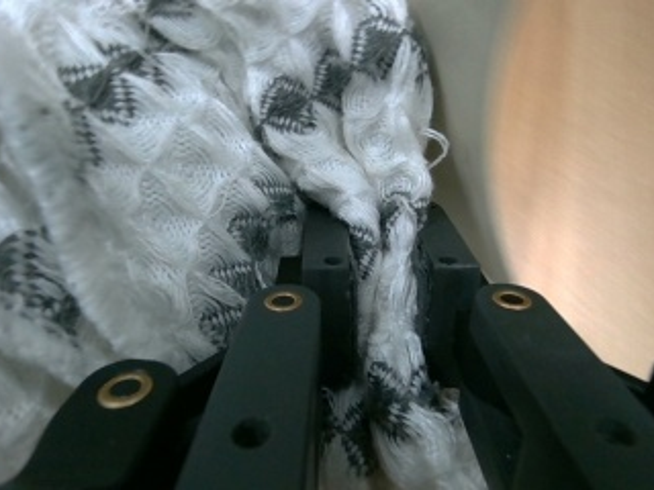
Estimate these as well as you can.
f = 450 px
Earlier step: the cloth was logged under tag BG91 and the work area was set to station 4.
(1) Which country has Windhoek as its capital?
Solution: Namibia
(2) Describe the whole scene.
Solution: Textured white cloth with dark patterned patches fills the left and middle of the view, with part of it bunched between two black gripper jaws. The jaws have brass-coloured rings set into them. On the right are a pale, blurry edge and a light tan surface that looks like wood.
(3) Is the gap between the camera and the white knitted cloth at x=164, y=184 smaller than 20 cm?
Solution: Yes
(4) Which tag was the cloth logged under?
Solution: BG91
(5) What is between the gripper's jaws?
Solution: Black-and-white patterned fabric
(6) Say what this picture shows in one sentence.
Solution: A black gripper is pinching a fold of white fabric with a dark woven pattern.
